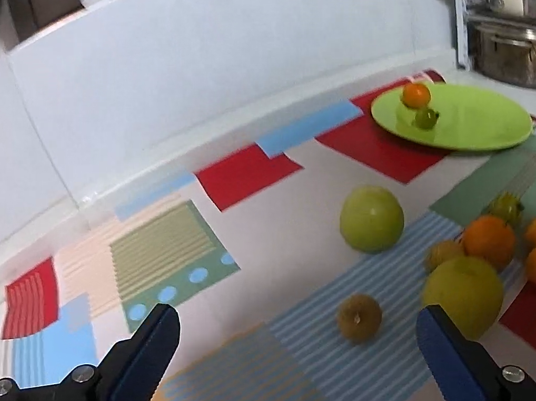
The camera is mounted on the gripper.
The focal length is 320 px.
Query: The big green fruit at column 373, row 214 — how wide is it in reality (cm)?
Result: about 5 centimetres
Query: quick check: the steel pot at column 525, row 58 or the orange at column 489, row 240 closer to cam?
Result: the orange
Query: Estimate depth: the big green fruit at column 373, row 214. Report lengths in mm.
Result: about 222 millimetres
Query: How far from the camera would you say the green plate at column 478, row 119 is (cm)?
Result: about 37 centimetres
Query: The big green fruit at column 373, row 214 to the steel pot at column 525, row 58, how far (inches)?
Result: about 19 inches
